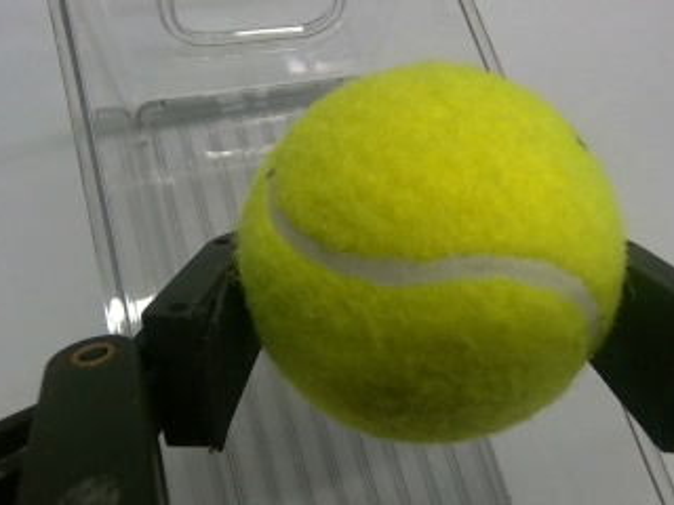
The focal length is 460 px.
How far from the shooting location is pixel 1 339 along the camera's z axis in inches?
6.06

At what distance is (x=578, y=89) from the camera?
8.59 inches

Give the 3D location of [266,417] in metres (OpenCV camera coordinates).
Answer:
(-0.023, 0.056, 0.155)

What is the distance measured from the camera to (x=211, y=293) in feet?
0.256

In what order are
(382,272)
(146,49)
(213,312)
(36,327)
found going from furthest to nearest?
(146,49) → (36,327) → (213,312) → (382,272)

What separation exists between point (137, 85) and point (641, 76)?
0.791ft

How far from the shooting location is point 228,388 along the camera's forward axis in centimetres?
8.2

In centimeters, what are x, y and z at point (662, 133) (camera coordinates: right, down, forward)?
(16.6, -6.1, 22.0)

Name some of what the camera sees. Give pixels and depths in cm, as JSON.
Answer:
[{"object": "tennis ball", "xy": [428, 247], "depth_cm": 4.6}]

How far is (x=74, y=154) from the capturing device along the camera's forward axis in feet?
0.570

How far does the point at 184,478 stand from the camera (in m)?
0.147

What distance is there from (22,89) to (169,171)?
6.5 cm

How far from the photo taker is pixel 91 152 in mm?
164

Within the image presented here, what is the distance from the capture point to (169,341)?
0.235 ft

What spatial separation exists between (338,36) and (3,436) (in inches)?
7.33

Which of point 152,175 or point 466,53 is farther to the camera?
point 466,53

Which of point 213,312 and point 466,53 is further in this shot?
point 466,53
